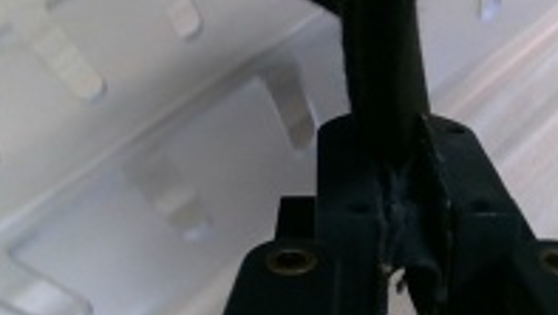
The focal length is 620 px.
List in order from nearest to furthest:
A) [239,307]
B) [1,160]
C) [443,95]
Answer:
1. [239,307]
2. [1,160]
3. [443,95]

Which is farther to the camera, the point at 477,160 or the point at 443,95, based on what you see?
the point at 443,95

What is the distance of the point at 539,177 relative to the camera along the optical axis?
0.200 m

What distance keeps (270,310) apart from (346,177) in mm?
30

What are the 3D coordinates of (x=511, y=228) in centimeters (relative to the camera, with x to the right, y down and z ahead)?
(3.0, 0.9, 7.6)

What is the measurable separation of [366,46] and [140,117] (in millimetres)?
146

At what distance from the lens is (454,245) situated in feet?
0.255

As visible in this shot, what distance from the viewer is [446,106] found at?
0.724 feet

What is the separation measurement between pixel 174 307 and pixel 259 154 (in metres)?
0.056

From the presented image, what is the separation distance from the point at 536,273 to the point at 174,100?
6.81 inches

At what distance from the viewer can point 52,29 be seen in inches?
7.59

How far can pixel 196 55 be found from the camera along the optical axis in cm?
21.8

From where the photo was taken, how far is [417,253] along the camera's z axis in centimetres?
8.6

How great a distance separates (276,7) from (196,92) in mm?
43

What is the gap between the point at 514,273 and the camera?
7.3 cm

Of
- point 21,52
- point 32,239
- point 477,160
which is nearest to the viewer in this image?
point 477,160

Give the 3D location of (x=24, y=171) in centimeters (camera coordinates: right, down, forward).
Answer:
(-8.1, 0.4, 20.6)

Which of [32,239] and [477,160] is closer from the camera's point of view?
[477,160]

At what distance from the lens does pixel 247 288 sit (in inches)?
2.76

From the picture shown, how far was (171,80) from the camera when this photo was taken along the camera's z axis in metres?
0.218

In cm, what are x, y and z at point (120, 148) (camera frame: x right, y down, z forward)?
(-5.6, -0.3, 22.5)

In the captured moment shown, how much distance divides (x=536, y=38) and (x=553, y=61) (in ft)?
0.040
